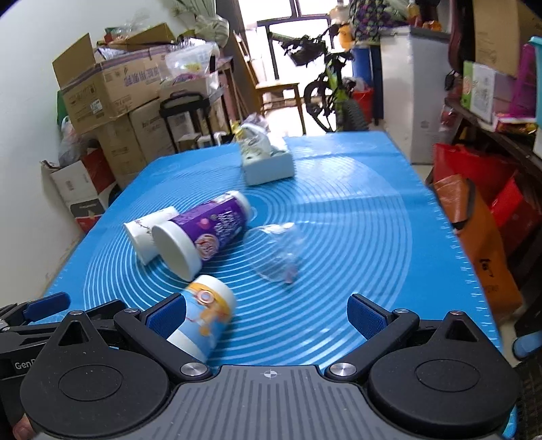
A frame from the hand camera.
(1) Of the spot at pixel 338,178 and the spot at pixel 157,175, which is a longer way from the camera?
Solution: Probably the spot at pixel 157,175.
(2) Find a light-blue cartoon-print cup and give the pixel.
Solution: 203,314
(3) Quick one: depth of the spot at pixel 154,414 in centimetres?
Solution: About 3.9 cm.
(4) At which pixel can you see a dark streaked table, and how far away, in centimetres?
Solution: The camera can't see the dark streaked table from here.
